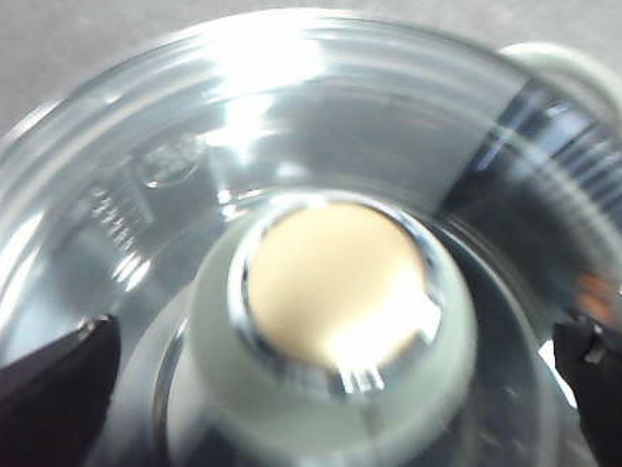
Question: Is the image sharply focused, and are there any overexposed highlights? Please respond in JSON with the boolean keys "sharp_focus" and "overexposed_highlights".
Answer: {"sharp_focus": false, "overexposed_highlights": true}

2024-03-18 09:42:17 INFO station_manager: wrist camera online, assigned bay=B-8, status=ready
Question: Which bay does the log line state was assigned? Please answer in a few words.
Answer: Bay B-8

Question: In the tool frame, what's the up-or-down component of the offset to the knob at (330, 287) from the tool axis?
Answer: A correction of 0.2 in up.

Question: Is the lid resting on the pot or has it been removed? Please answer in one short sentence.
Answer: The lid appears to be resting on the pot.

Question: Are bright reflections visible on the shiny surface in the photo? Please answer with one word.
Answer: Yes

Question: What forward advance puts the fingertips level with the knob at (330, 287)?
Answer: Around 0.4 in forward.

